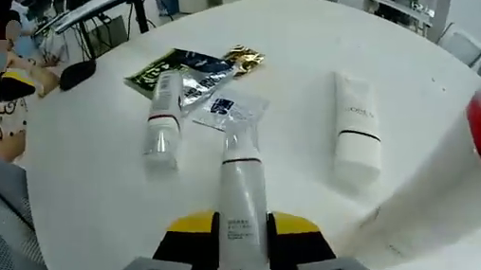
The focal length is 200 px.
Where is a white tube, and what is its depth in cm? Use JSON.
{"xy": [243, 206], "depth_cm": 11.0}
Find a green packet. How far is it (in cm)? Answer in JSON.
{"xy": [205, 73], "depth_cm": 27.2}
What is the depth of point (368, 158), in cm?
13.7
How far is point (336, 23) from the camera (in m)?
0.48
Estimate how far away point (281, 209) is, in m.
0.14
